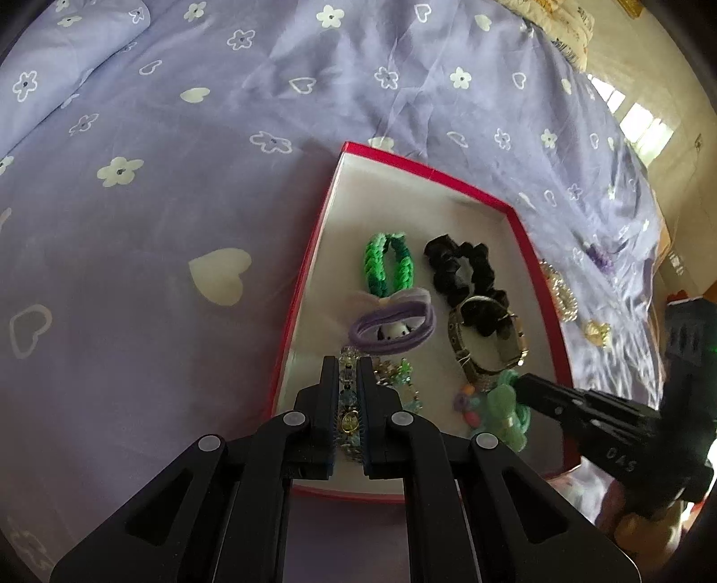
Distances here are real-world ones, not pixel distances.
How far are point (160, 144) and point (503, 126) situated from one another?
547mm

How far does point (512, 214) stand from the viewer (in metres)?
0.274

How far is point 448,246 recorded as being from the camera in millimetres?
209

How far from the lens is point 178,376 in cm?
11.2

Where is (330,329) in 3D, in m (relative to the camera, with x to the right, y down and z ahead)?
(-0.009, 0.020, 0.160)

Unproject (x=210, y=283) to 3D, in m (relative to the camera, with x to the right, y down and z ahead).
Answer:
(-0.076, -0.006, 0.143)

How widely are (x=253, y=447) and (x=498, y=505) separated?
65 millimetres

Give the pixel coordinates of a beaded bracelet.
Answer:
(347,394)

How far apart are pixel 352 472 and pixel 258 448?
0.076 metres

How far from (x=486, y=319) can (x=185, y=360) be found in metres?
0.196

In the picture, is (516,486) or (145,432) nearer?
(516,486)

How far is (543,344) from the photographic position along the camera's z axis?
7.53 inches

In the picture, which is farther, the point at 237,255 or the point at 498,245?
the point at 498,245

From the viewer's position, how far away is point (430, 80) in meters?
0.338

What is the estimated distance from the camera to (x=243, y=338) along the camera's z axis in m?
0.135

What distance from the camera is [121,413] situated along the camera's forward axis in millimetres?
89

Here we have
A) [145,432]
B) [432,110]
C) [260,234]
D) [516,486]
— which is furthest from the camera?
[432,110]

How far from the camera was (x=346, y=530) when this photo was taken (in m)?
0.092
